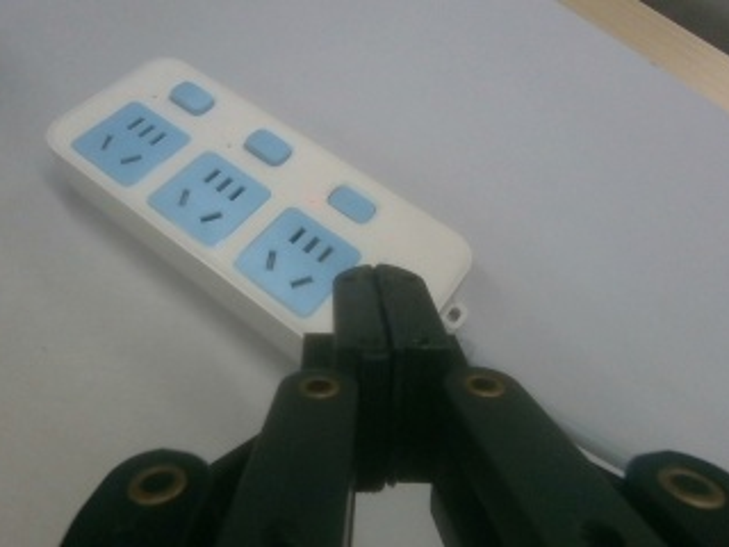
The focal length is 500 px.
estimated depth of the power strip at 235,194 (centimetres) = 18.4
Euclidean the power strip at 235,194–the surface at 511,42 (centimetres) = 21.1
the surface at 60,80 z-depth (centimetres) = 23.6
the surface at 60,80 / the surface at 210,292 distance (centimetres) = 14.7
the surface at 210,292 depth value (centimetres) = 18.7
the surface at 684,431 ↔ the surface at 623,231 distance (centimetres) = 9.2
the surface at 684,431 camera depth (centimetres) = 19.9
real distance the surface at 557,103 to the surface at 534,356 (centimetres) = 15.4
